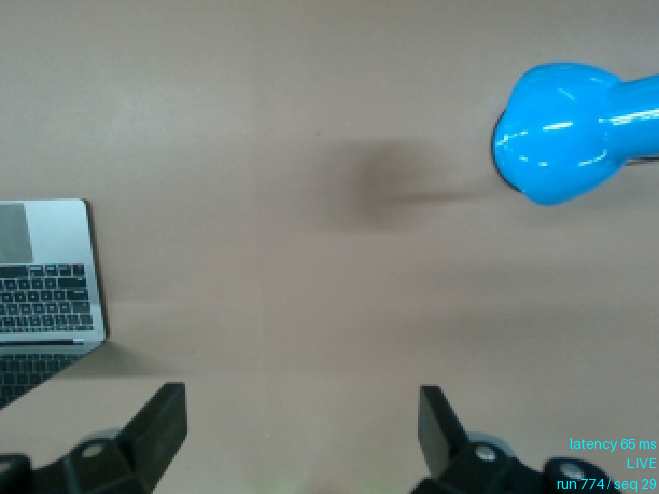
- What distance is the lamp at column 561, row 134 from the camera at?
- roughly 12.4 inches
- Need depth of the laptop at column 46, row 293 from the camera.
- roughly 22.6 inches
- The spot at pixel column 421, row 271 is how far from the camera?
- roughly 22.8 inches
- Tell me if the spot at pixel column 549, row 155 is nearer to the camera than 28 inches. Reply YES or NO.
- YES
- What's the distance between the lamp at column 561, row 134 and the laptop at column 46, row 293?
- roughly 26.4 inches
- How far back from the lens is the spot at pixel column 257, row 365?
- roughly 23.8 inches
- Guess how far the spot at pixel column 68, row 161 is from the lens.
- roughly 21.5 inches
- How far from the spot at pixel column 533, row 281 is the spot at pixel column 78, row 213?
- roughly 26.0 inches
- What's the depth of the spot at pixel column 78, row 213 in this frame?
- roughly 21.8 inches
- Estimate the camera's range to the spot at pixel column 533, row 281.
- roughly 23.0 inches
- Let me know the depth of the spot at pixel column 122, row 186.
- roughly 21.8 inches
